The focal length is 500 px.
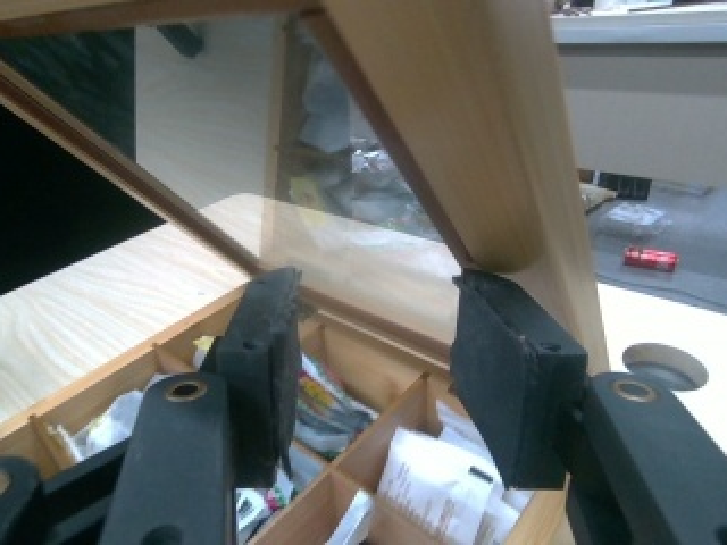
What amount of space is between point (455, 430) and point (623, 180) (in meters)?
2.030

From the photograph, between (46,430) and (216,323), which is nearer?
(46,430)

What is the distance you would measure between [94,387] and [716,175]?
1.523m

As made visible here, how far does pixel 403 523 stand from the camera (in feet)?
0.592

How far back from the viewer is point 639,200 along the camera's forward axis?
6.310 ft

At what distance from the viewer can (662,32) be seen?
47.15 inches

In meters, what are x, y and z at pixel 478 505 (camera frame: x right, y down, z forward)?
(0.046, 0.095, 0.203)

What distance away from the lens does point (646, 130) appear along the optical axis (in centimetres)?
134.3

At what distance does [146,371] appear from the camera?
27.4cm

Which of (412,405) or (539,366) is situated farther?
(412,405)

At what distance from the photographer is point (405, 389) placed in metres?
0.255

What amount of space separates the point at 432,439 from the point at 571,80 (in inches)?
54.86

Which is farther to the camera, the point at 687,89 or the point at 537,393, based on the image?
the point at 687,89

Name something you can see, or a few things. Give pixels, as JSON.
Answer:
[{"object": "glass-paned lid", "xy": [489, 137]}]

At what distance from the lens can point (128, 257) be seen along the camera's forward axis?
535 millimetres

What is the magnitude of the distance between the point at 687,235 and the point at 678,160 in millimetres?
489

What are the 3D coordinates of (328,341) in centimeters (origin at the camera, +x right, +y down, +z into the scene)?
(-2.0, 4.0, 28.2)

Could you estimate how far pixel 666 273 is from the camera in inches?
60.66
